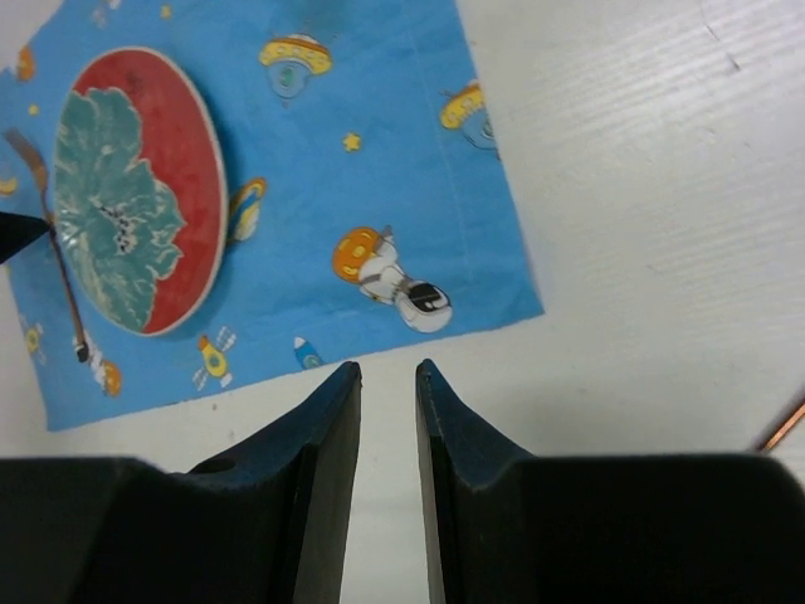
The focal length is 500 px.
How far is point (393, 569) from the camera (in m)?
0.335
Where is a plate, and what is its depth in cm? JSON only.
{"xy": [141, 204], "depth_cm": 39.6}
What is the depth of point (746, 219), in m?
0.215
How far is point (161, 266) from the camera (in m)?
0.393
